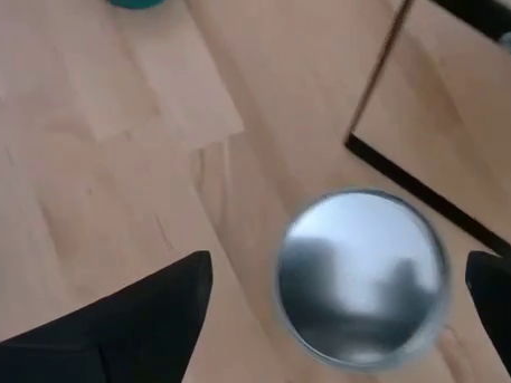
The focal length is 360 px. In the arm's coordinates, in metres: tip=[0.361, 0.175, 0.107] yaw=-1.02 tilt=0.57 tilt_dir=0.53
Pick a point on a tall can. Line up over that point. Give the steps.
Tall can: pixel (363, 276)
Going straight down, the gripper lands at: (338, 266)
Error right in the picture ~ 0.010 m
Error up in the picture ~ -0.004 m
Picture right, in the arm's axes = (cos(yaw), sin(yaw)) = (cos(-1.02), sin(-1.02)) = (0.523, -0.852)
Picture up, in the arm's axes = (-sin(yaw), cos(yaw)) = (0.852, 0.523)
Move = error right * picture right + error up * picture up = 0.010 * (0.523, -0.852) + (-0.004) * (0.852, 0.523) = (0.002, -0.011) m
Goal = tip + move = (0.361, 0.175) + (0.002, -0.011) = (0.363, 0.164) m
Distance to move = sqrt(0.002**2 + (-0.011)**2) = 0.011 m
Lined up before moving (within 0.02 m)? 0.011 < 0.02, so yes
